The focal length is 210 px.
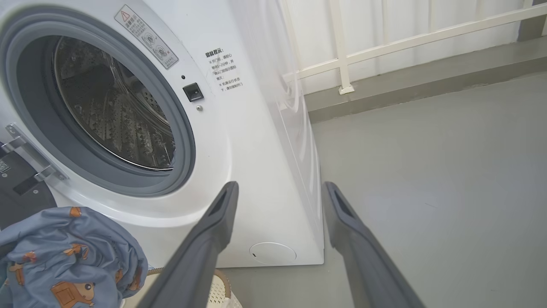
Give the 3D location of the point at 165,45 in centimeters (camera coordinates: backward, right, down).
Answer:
(-23.6, -12.5, -12.1)

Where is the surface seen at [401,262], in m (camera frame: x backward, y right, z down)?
(-0.410, 0.256, 0.224)

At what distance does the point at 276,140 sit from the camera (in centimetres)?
26.7

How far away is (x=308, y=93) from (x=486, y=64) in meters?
0.690

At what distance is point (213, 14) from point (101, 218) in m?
0.288

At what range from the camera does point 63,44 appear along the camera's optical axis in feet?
1.101

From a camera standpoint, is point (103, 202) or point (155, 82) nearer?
point (155, 82)

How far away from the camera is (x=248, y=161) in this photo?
0.293 m

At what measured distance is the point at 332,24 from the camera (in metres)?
0.793

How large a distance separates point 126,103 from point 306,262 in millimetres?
649

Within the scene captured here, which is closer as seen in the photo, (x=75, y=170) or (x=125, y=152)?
(x=75, y=170)

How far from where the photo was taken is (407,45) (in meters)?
0.821

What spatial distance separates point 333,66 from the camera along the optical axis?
34.53 inches

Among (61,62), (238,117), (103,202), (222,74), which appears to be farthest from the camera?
(103,202)

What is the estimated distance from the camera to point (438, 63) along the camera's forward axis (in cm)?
86.9

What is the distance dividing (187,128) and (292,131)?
0.547 ft

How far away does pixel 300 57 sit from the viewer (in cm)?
88.4

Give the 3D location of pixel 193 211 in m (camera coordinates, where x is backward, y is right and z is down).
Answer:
(-0.411, -0.159, 0.120)

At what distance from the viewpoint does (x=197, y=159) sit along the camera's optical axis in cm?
33.2

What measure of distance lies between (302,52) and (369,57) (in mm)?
277

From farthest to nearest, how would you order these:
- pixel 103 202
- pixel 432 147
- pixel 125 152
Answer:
pixel 432 147 → pixel 125 152 → pixel 103 202

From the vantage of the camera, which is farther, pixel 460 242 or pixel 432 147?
pixel 432 147

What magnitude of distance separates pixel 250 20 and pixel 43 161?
1.553ft
